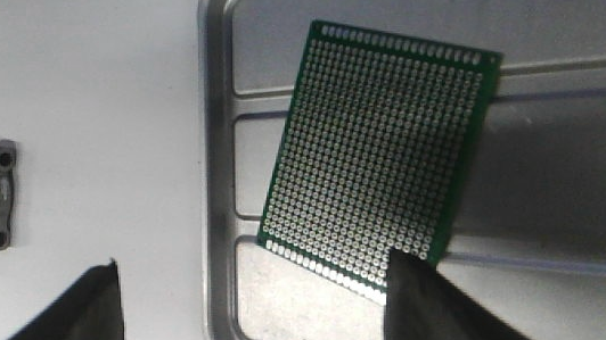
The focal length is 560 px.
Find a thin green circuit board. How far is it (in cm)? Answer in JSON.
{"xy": [387, 113], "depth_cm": 17.1}
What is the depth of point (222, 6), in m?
0.206
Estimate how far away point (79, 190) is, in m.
0.259
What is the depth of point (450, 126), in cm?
16.1
